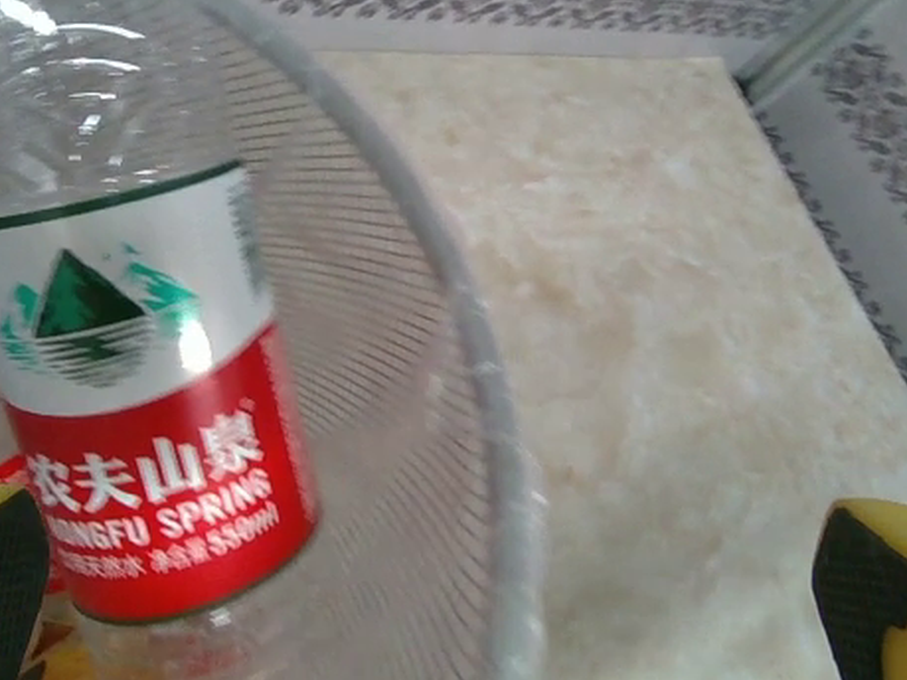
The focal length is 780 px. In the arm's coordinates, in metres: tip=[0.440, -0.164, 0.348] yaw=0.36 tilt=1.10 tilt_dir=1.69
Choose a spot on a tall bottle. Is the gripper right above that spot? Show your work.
Tall bottle: pixel (141, 418)
Going straight down, the gripper lands at: (231, 636)
Offset right in the image ≈ -0.031 m
Offset up in the image ≈ 0.033 m
Image right, in the arm's axes = (cos(yaw), sin(yaw)) = (cos(0.36), sin(0.36)) = (0.936, 0.352)
Image up, in the arm's axes = (-sin(yaw), cos(yaw)) = (-0.352, 0.936)
Move = offset right × image right + offset up × image up = -0.031 × (0.936, 0.352) + 0.033 × (-0.352, 0.936) = (-0.041, 0.020) m
Goal = tip + move = (0.440, -0.164) + (-0.041, 0.020) = (0.399, -0.144) m
Length of the move = √((-0.041)² + 0.020²) = 0.046 m
Lined up (within 0.02 m)? 0.046 ≥ 0.02, so no
